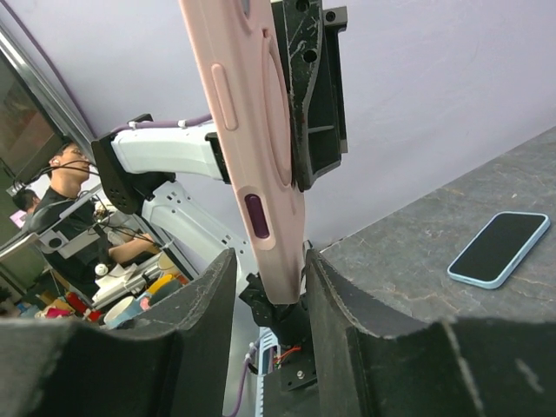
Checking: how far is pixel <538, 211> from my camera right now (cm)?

50.9cm

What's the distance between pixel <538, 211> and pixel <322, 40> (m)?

0.501m

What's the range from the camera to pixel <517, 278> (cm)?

43.4cm

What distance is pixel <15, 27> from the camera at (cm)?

61.9cm

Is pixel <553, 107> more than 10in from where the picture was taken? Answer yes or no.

yes

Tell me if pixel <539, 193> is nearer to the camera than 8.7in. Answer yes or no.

no

